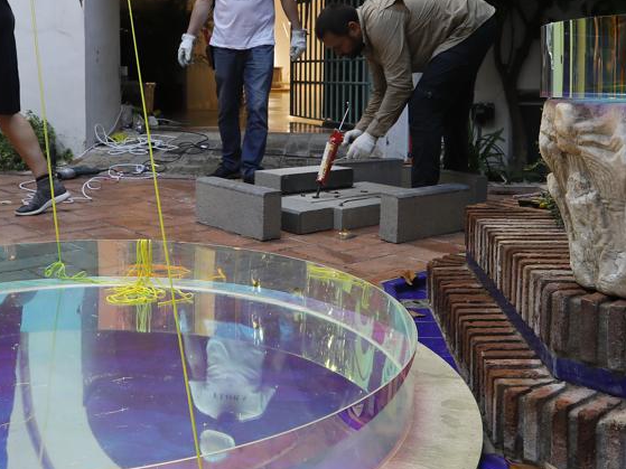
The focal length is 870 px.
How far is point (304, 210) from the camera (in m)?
4.070
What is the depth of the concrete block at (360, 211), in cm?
411.7
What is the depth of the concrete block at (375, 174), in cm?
504.3
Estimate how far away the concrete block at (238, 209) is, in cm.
395.3
